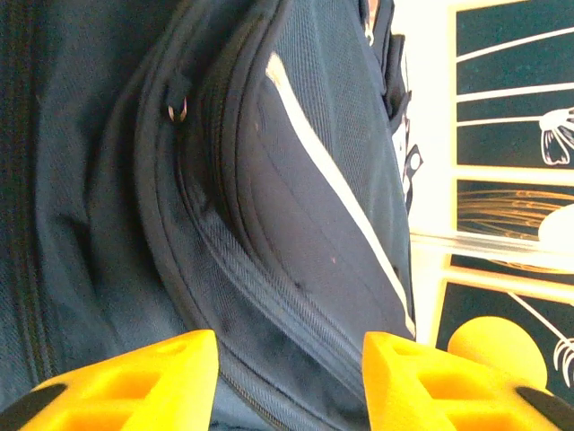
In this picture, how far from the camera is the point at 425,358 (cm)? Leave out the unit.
7.4
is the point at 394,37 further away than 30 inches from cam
No.
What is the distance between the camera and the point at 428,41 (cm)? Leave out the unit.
49.9
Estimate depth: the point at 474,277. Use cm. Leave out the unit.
84.6
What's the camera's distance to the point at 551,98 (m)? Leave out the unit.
0.509
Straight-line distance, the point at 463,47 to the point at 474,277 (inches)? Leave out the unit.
22.1
